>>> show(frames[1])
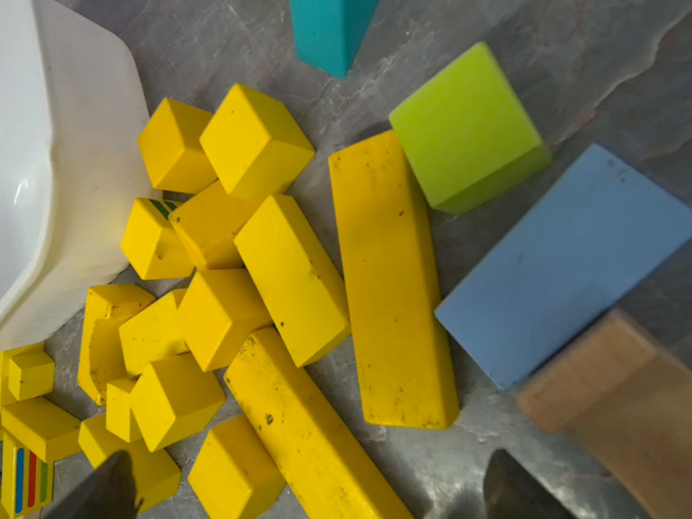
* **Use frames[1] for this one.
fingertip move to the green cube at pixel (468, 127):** 1.6 inches to the right; 2.7 inches up; 1.7 inches forward.
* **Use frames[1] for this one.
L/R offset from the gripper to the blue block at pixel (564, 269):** 2.6 inches to the right.
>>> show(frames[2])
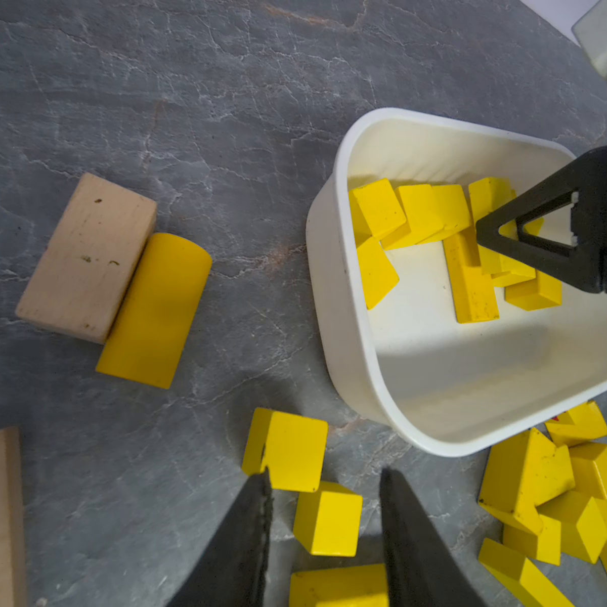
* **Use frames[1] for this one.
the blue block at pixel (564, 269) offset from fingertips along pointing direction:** 1.1 inches.
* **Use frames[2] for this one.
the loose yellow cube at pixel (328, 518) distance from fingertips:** 3.2 inches.
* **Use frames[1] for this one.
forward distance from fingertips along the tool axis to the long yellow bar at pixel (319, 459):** 1.5 inches.
